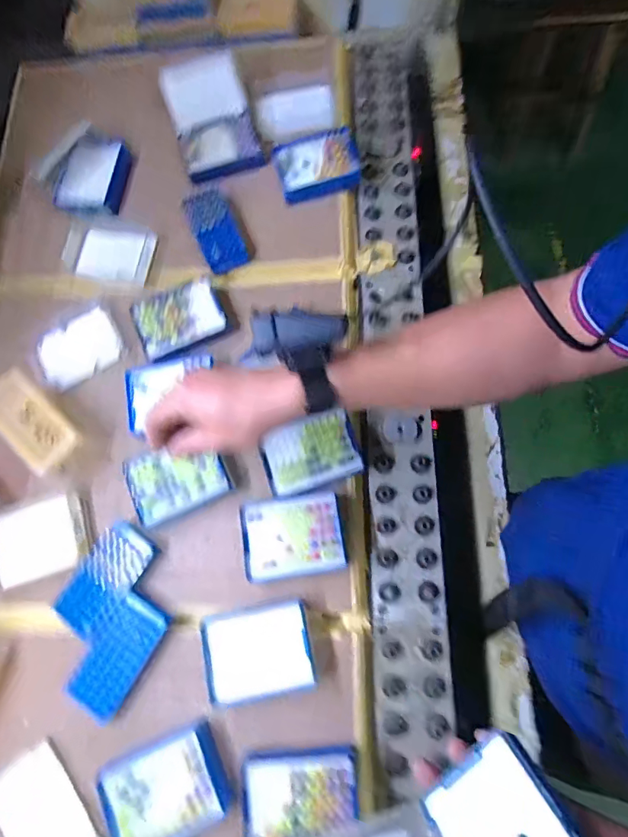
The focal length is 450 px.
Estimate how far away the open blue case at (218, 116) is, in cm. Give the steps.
Edge pixels: (192, 59), (229, 175)
Real size ≈ 16.8 cm
Apparent size = √((229 - 192)² + (175 - 59)²) = 122 px
Depth = focal length · real size / apparent size = 450 · 16.8 / 122 = 62.0 cm
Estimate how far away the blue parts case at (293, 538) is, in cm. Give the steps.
Edge pixels: (242, 544), (343, 529)
Real size ≈ 10.9 cm
Apparent size = √((343 - 242)² + (544 - 529)²) = 102 px
Depth = focal length · real size / apparent size = 450 · 10.9 / 102 = 48.1 cm
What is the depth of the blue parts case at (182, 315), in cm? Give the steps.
Edge pixels: (137, 335), (225, 300)
Real size ≈ 11.6 cm
Apparent size = √((225 - 137)² + (335 - 300)²) = 95 px
Depth = focal length · real size / apparent size = 450 · 11.6 / 95 = 54.9 cm
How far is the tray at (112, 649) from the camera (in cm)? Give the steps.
Edge pixels: (148, 600), (82, 707)
Real size ≈ 13.0 cm
Apparent size = √((148 - 82)² + (707 - 600)²) = 126 px
Depth = focal length · real size / apparent size = 450 · 13.0 / 126 = 46.4 cm
